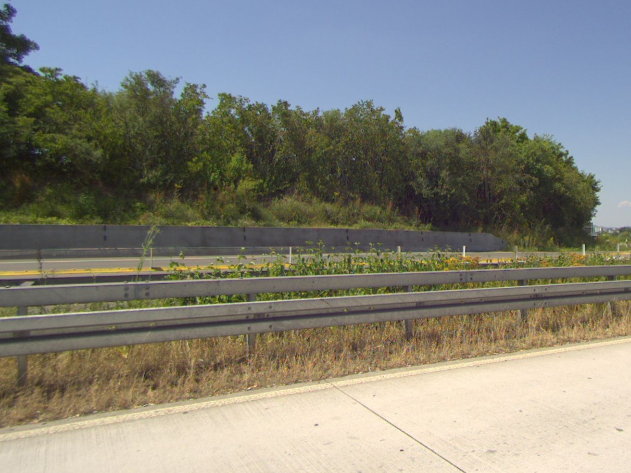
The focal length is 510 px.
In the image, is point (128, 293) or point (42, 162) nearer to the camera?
point (128, 293)

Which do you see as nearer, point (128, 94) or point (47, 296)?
point (47, 296)

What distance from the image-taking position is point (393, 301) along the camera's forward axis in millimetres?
6046

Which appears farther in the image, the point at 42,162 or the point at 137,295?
the point at 42,162

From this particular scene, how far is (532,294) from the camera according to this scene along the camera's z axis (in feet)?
22.6

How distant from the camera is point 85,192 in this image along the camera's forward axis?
2085 centimetres

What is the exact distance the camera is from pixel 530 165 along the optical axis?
119ft

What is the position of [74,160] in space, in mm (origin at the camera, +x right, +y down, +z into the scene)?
(-9552, -2976, 21942)

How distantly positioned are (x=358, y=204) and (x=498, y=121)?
1972 centimetres

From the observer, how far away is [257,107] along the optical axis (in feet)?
85.2

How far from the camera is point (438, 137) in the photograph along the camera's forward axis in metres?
29.6

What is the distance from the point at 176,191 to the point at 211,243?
3362 mm

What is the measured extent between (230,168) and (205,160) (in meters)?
1.32

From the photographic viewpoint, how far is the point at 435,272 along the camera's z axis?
21.4ft

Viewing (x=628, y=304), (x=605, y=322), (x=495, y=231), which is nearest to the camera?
(x=605, y=322)

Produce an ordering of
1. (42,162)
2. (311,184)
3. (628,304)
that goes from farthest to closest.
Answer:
1. (311,184)
2. (42,162)
3. (628,304)

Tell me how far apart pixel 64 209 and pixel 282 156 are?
10.7 metres

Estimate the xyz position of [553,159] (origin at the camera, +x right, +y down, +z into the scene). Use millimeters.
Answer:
(20439, -6338, 41643)

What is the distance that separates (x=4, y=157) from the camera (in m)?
20.4

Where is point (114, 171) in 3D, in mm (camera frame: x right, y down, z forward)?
(-7958, -2513, 21823)

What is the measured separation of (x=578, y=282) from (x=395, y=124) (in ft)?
70.8

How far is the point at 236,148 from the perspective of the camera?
89.8 feet

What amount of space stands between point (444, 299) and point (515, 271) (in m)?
1.40
